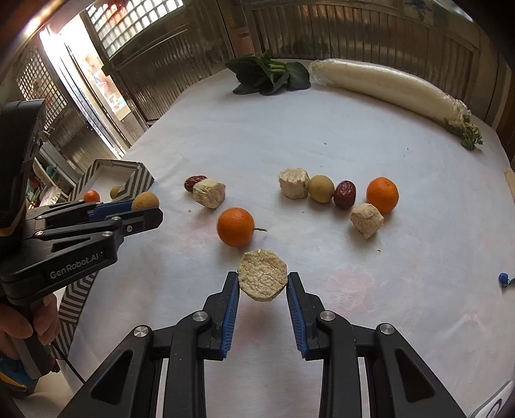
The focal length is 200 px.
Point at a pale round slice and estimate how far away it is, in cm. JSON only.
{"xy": [261, 272], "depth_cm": 11.6}
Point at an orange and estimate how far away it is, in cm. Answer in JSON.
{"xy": [381, 190], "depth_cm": 14.5}
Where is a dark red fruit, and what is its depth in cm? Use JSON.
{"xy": [344, 196], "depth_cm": 15.8}
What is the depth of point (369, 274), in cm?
13.7
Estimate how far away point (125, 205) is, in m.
0.152
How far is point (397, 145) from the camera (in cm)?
19.2
